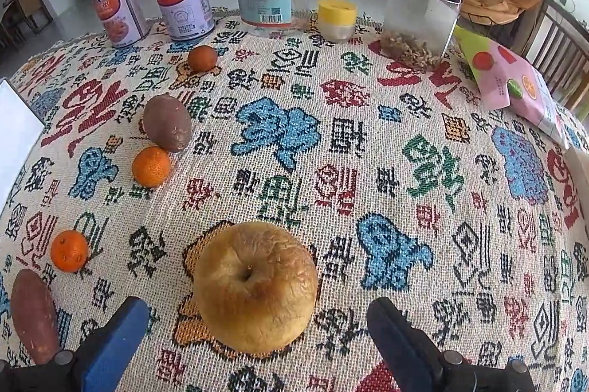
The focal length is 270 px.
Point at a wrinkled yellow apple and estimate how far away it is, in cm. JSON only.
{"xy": [254, 286], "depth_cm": 11.6}
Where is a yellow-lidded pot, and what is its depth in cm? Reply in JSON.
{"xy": [336, 18], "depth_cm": 23.1}
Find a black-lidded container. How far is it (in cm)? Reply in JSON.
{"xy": [420, 15], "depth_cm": 18.4}
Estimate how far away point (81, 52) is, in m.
0.341
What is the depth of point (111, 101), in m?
0.258
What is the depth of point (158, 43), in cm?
29.8
